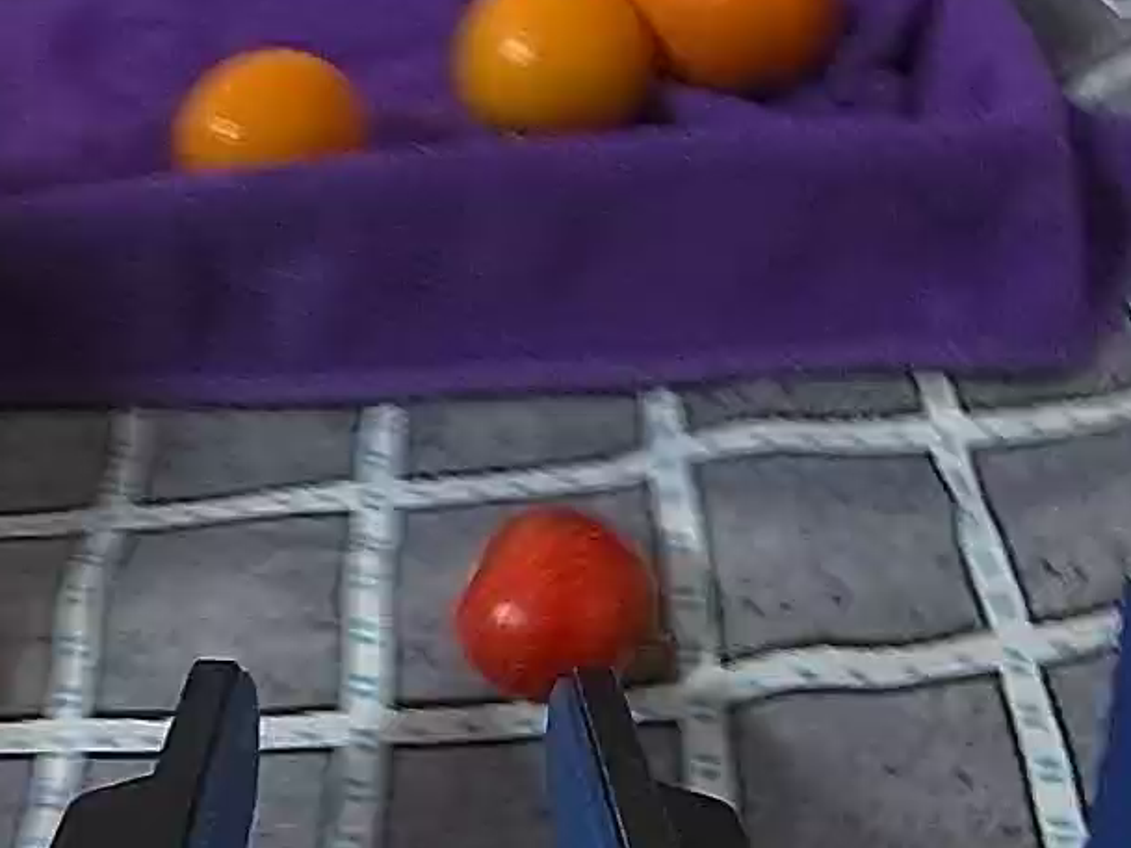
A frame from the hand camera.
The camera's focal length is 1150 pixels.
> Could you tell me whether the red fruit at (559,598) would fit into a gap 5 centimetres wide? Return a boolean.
true
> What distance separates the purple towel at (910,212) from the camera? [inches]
around 5.8 inches
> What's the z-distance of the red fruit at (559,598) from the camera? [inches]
around 5.1 inches
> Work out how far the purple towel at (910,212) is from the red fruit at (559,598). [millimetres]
around 74 millimetres
